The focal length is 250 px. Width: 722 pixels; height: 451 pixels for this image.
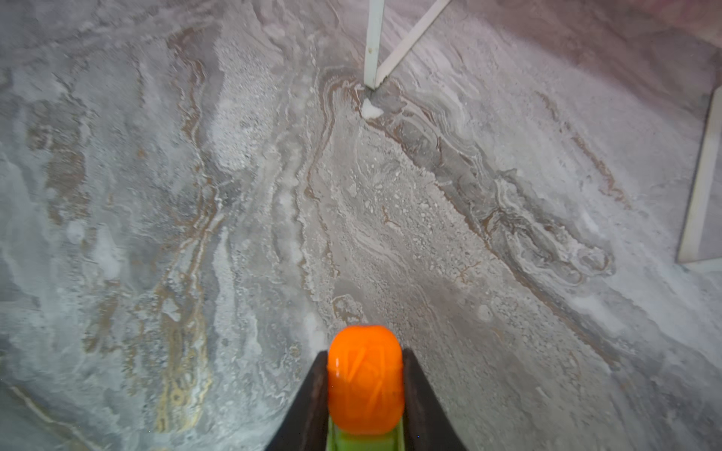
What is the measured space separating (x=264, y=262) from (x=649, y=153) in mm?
341

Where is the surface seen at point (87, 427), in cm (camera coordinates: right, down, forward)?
(-15.6, 10.9, 14.3)

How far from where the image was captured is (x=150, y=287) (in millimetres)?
169

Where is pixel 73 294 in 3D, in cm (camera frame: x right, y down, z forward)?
(-18.8, 4.5, 16.5)

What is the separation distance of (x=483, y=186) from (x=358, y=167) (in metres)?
0.103

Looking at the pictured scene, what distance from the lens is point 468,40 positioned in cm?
26.3

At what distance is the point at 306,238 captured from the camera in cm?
18.6

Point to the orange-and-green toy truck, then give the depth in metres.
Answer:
(365, 379), 0.078 metres

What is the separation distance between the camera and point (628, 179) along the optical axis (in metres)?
0.217

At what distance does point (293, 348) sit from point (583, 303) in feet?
0.668

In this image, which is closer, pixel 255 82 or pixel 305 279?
pixel 305 279

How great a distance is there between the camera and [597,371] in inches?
6.53

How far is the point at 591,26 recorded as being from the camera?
0.922 feet

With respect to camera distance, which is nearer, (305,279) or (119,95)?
(305,279)

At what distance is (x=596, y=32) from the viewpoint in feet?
0.913

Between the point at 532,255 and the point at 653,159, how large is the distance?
0.510 feet

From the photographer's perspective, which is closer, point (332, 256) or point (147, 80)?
point (332, 256)

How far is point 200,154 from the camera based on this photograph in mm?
204
